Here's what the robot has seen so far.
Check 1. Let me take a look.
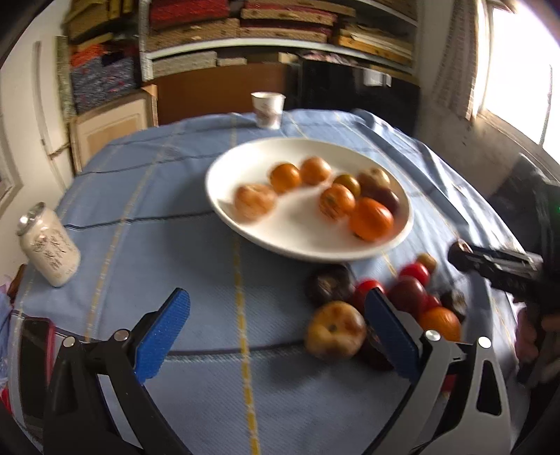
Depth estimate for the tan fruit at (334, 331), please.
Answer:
5.3 inches
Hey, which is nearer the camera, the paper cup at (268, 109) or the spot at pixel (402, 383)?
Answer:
The spot at pixel (402, 383)
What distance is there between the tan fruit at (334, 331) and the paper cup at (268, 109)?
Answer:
18.5 inches
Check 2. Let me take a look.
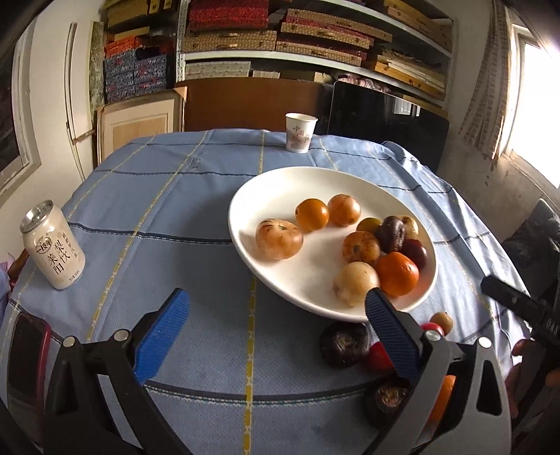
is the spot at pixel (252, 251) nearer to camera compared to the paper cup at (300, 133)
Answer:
Yes
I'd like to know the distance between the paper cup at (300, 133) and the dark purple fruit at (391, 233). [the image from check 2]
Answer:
13.3 inches
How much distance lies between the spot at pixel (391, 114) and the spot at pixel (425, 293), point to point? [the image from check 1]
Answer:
61.3 inches
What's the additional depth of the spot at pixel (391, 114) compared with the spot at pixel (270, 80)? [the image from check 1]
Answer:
6.4 inches
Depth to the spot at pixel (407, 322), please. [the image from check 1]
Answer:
2.8 inches
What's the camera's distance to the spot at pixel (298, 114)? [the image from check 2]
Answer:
18.4 inches
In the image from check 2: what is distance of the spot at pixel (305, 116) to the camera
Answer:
18.3 inches
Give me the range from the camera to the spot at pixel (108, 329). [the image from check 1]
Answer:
5.5 inches
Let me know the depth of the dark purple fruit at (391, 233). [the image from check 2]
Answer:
7.8 inches
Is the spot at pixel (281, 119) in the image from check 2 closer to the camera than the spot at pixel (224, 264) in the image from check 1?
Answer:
No
